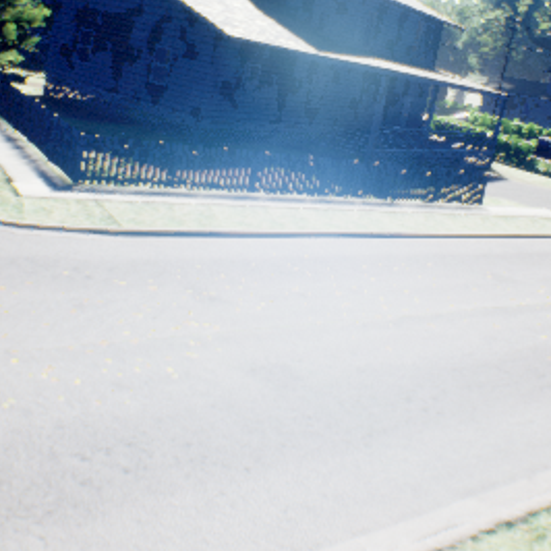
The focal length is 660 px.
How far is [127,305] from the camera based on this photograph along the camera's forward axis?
34.1 feet

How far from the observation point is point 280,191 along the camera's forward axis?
1951 centimetres

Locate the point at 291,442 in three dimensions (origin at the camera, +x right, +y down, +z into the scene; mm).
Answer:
(198, 1724, 7860)

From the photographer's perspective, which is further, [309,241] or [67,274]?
[309,241]

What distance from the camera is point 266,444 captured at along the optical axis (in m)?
7.74

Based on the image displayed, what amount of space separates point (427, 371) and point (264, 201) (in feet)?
29.6

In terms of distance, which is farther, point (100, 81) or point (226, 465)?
point (100, 81)

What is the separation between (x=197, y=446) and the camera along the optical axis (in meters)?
7.48

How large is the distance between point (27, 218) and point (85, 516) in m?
8.05

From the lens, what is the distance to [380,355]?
1041 centimetres

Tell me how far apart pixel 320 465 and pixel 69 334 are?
3753 mm

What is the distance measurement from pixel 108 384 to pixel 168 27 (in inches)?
816

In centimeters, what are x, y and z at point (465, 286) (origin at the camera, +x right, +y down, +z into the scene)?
(413, 15, 1452)

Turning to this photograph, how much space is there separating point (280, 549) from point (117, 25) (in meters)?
25.7

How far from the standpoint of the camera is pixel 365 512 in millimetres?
6997

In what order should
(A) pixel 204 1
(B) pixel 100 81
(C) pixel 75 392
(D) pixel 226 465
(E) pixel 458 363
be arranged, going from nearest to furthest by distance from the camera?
1. (D) pixel 226 465
2. (C) pixel 75 392
3. (E) pixel 458 363
4. (A) pixel 204 1
5. (B) pixel 100 81

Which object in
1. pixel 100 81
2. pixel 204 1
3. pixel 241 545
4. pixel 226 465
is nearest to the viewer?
pixel 241 545

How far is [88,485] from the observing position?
6648 millimetres

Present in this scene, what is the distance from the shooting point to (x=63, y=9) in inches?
1156

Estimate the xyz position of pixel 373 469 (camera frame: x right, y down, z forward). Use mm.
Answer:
(1081, 1972, 7684)

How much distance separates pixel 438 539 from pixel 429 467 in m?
1.33

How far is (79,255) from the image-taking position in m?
11.9

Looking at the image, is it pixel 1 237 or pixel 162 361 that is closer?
pixel 162 361
